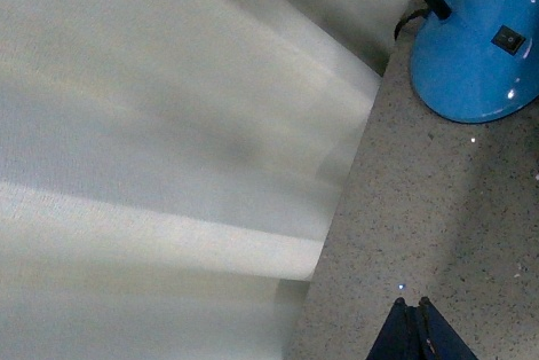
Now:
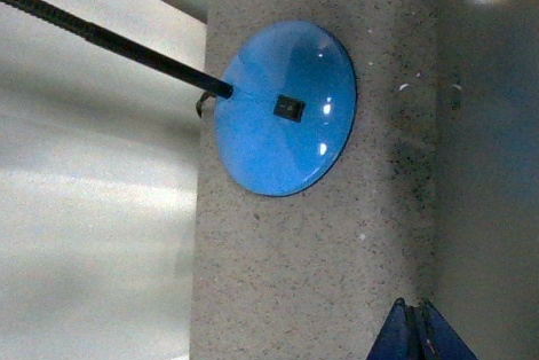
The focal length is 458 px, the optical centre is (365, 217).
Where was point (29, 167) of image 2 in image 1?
[272, 28]
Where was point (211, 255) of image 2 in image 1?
[372, 160]
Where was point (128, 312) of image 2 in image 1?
[290, 187]
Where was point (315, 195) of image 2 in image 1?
[498, 129]
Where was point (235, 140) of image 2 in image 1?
[436, 60]
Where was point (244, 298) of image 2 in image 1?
[396, 206]
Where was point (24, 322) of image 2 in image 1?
[222, 161]
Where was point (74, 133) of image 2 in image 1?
[302, 13]
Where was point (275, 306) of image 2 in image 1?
[426, 220]
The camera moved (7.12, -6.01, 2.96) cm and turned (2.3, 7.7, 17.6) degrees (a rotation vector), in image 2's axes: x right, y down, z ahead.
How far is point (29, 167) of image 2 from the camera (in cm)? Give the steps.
Match in image 1: (272, 28)
Lens distortion: small
Without the rotation = (272, 28) rotated by (-2.3, -7.7, -17.6) degrees = (156, 88)
Shift in x = 156 - 29 = 127 px
Pixels from centre = 156 - 365 = -209 px
Depth = (focal length · move right - pixels from centre · move ahead) / shift = (458 · 7.12 - (-209) · 2.96) / 127 = (3260.96 - (-618.64)) / 127 = 3879.6 / 127 = 30.5 cm
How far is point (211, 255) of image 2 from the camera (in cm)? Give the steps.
Match in image 1: (372, 160)
Lens distortion: small
Without the rotation = (372, 160) rotated by (-2.3, -7.7, -17.6) degrees = (296, 188)
Shift in x = 296 - 211 = 85 px
Pixels from centre = 296 - 365 = -69 px
Depth = (focal length · move right - pixels from centre · move ahead) / shift = (458 · 7.12 - (-69) · 2.96) / 85 = (3260.96 - (-204.24)) / 85 = 3465.2 / 85 = 40.8 cm
